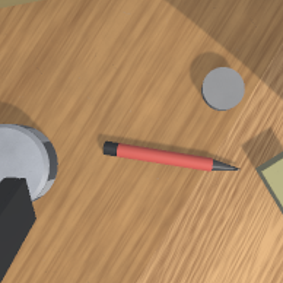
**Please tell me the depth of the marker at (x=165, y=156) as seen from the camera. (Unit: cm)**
42

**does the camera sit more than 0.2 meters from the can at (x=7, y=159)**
Yep.

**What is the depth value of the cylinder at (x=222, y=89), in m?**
0.40

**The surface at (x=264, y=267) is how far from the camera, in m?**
0.42

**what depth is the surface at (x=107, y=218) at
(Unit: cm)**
44

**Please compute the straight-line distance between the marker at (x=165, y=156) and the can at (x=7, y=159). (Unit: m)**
0.15

